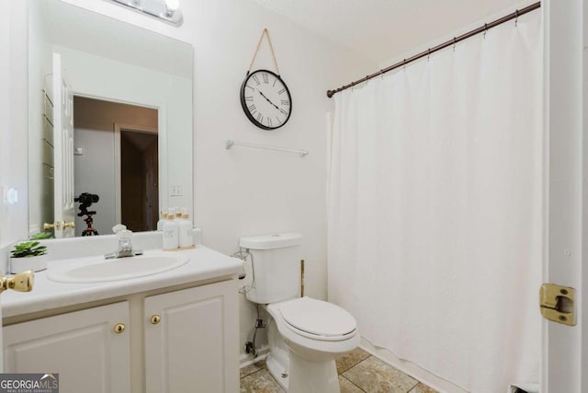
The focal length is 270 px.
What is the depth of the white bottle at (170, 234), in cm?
137.6
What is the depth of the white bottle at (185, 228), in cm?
141.2
